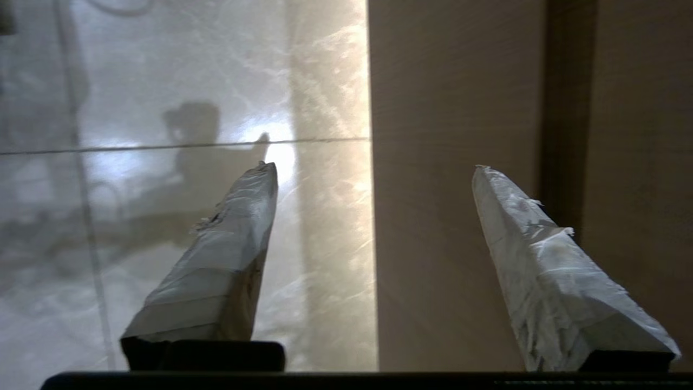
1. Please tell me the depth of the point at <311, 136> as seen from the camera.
Looks like 64.4 cm.
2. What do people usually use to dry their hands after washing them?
A towel
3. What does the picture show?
Two gripper fingers wrapped in whitish tape are seen over a shiny tiled floor beside a brown panelled surface.
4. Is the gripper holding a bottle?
No, there is nothing between the gripper's fingers.
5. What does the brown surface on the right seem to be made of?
It seems to be made of wood or a wood-look material.
